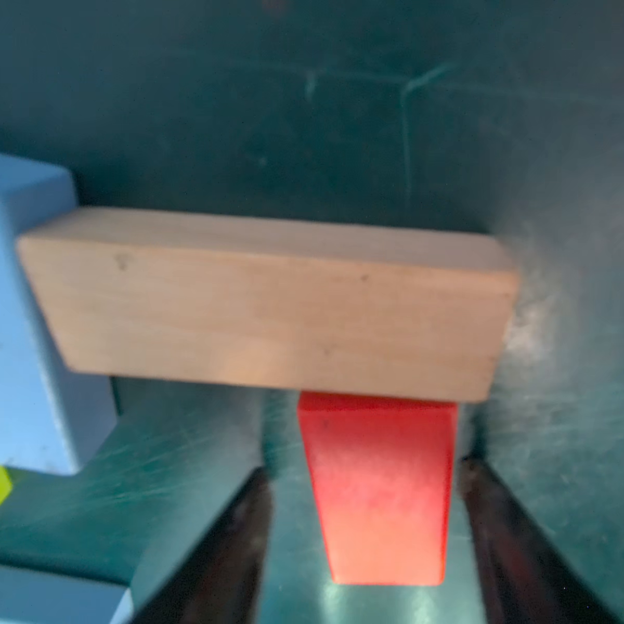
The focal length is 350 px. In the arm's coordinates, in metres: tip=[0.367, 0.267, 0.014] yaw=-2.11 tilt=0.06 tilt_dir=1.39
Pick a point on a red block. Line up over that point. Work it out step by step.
Red block: pixel (376, 485)
Going straight down, the gripper lands at: (376, 507)
Offset right in the image ≈ -0.001 m
Offset up in the image ≈ 0.023 m
Image right, in the arm's axes = (cos(yaw), sin(yaw)) = (cos(-2.11), sin(-2.11)) = (-0.513, -0.858)
Image up, in the arm's axes = (-sin(yaw), cos(yaw)) = (0.858, -0.513)
Move = offset right * image right + offset up * image up = -0.001 * (-0.513, -0.858) + 0.023 * (0.858, -0.513) = (0.020, -0.011) m
Target = tip + move = (0.367, 0.267) + (0.020, -0.011) = (0.387, 0.256) m
Length of the move = sqrt(0.020^2 + (-0.011)^2) = 0.023 m
Lined up before the move (within 0.02 m)? 0.023 >= 0.02, so no
